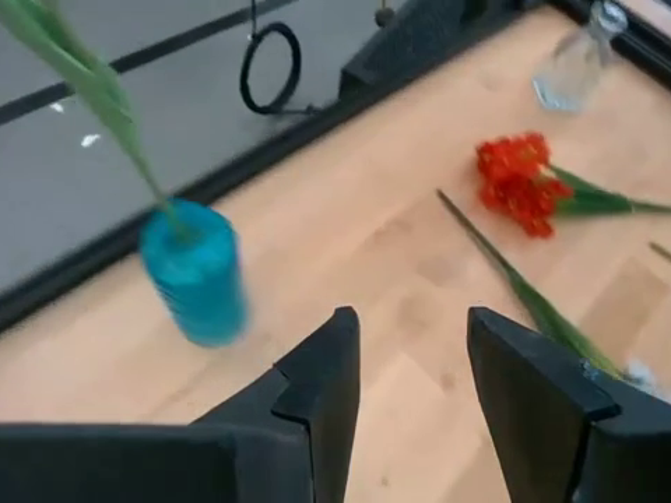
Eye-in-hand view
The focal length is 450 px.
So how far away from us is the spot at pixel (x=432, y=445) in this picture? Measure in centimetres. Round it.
33 centimetres

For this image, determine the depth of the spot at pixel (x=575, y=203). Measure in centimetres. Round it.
45 centimetres

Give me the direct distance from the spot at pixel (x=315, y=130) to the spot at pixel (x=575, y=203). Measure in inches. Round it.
11 inches

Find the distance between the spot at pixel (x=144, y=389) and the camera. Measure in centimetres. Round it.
33 centimetres

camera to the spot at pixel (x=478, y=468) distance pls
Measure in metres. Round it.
0.33 metres

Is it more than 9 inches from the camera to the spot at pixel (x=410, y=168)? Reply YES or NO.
YES

